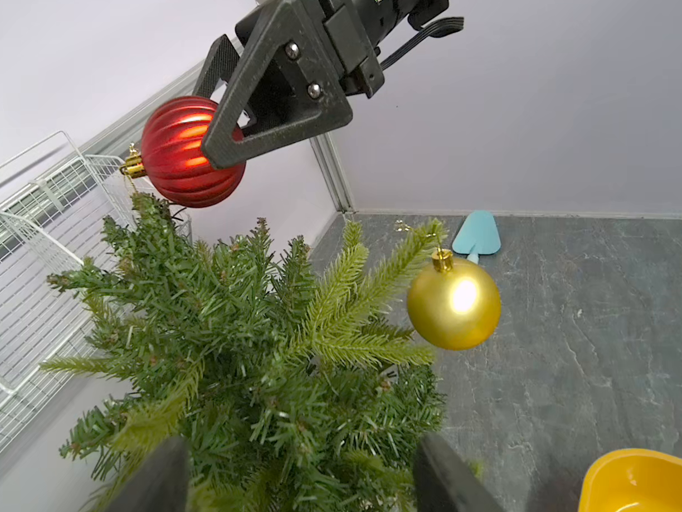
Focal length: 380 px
Left or right: which way must the jaws travel to line up with the ribbed red ornament?
left
Estimate the left/right move needed to align the gripper with the matte gold bauble.
4.0 in right
Teleop check: in the wrist view, should I jog up or down to line up with the ribbed red ornament, and how far?
1.3 in up
Teleop check — nudging the hand 4 in forward, would it still be short of the matte gold bauble? Write 1 for yes and 0 for no.
1
I need the approach-axis distance from the fingertips to the ribbed red ornament.
about 4.8 in
